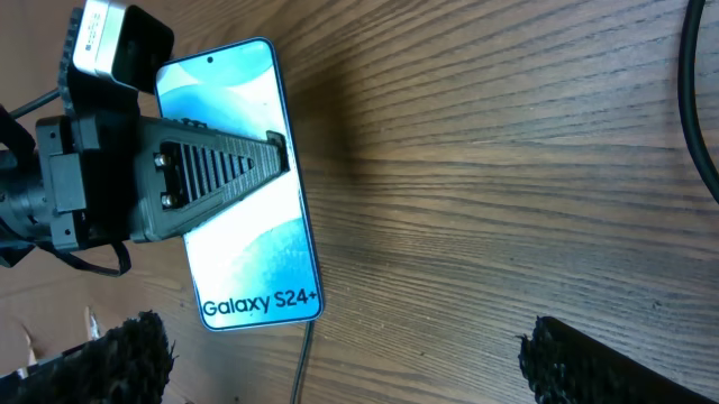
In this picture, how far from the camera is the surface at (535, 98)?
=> That's 187 mm.
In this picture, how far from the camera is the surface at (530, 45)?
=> That's 184 mm.
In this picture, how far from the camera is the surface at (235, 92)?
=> That's 198 mm.
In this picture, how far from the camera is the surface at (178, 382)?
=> That's 565 mm.
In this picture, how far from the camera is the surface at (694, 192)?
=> That's 156 mm.
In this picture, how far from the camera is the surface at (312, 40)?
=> That's 271 mm.
